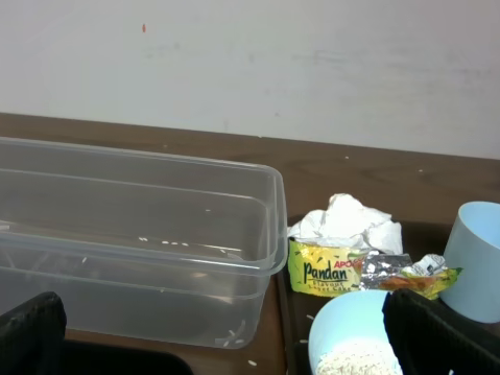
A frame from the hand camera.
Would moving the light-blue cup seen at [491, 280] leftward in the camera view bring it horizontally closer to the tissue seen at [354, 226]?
yes

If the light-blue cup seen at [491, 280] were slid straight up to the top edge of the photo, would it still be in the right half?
yes

